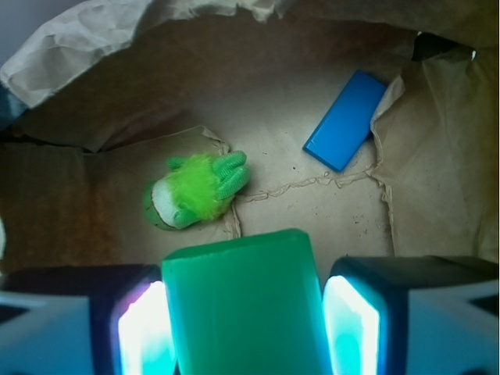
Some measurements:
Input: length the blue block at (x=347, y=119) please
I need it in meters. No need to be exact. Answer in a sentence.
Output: The longest visible dimension of the blue block at (x=347, y=119) is 0.07 m.
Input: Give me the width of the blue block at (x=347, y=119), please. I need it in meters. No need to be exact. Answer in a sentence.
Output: From the image, the width of the blue block at (x=347, y=119) is estimated at 0.03 m.
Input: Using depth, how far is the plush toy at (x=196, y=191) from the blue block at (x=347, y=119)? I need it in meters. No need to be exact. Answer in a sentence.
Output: The direct distance between the plush toy at (x=196, y=191) and the blue block at (x=347, y=119) works out to 0.12 m.
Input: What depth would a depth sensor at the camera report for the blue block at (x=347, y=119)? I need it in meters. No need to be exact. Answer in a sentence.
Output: The distance between the lens and the blue block at (x=347, y=119) is 0.18 m.
